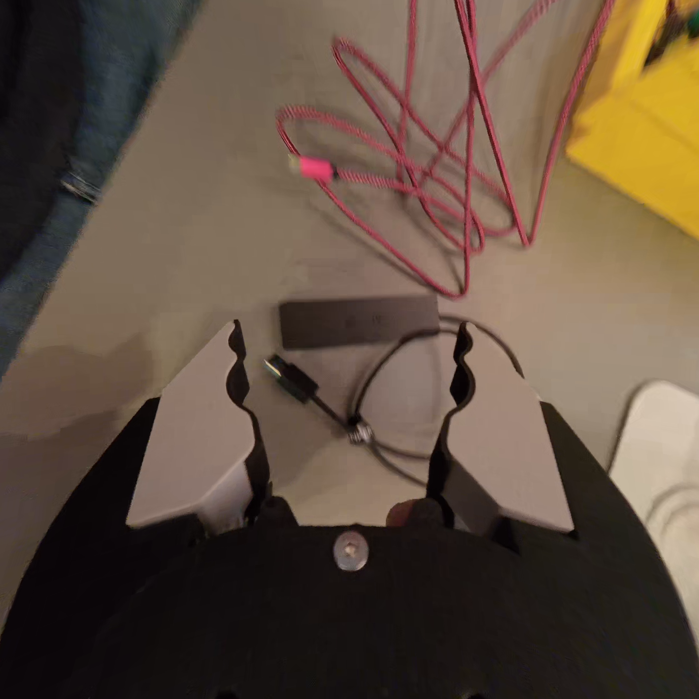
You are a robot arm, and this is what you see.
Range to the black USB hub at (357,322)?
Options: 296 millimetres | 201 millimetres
201 millimetres
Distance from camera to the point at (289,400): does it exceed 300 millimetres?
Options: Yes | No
No
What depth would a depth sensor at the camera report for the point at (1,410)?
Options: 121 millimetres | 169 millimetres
169 millimetres
